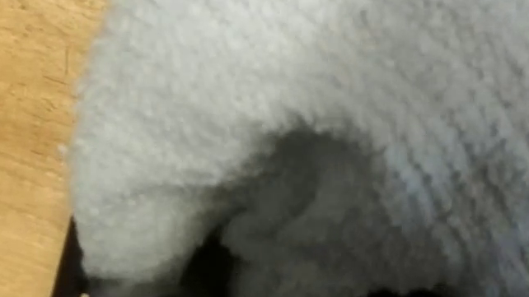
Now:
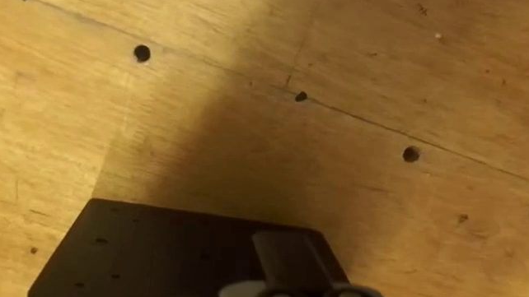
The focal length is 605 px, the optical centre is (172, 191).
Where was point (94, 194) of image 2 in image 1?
hidden
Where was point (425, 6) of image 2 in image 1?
out of view
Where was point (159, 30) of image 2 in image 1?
out of view
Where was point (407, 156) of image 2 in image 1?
out of view
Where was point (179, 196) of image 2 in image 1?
hidden
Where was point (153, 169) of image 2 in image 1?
hidden
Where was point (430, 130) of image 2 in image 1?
out of view
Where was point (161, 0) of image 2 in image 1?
out of view
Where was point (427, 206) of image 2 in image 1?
out of view
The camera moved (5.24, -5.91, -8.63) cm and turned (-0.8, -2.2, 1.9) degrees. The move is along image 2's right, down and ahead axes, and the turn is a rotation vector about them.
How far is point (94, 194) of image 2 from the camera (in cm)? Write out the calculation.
Same point in image 1: hidden, so can't triangulate
Estimated depth ≈ 35.1 cm
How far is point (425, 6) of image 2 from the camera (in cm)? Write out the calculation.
Same point in image 1: out of view, so can't triangulate
Estimated depth ≈ 31.4 cm
